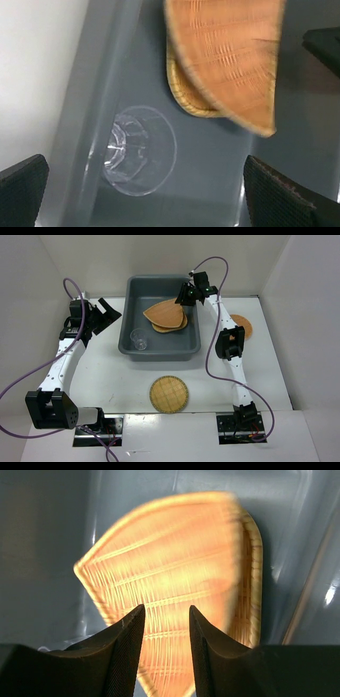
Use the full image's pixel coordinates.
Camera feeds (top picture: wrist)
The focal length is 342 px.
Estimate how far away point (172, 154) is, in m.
0.451
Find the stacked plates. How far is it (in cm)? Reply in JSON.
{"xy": [231, 42], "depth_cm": 48.0}
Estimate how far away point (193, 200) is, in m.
0.473
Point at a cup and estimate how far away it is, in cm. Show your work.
Position in the image: (138, 150)
Opposite edges: (131, 195), (152, 108)
Apparent size = √((152 − 131)² + (195 − 108)²) = 89 px
Actual size ≈ 11.0 cm
Depth = focal length × actual size / apparent size = 342 × 11.0 / 89 = 42.3 cm
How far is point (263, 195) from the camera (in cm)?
11.8
